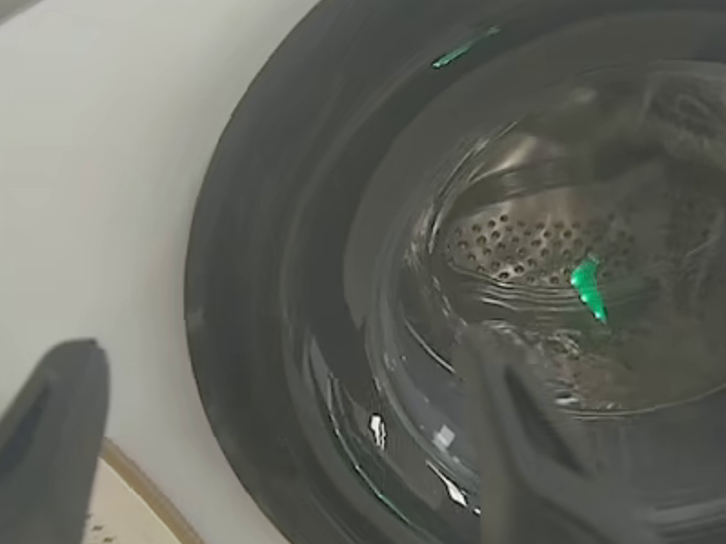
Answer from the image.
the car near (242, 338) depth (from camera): not in frame
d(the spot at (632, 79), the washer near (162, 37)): 23.8 cm
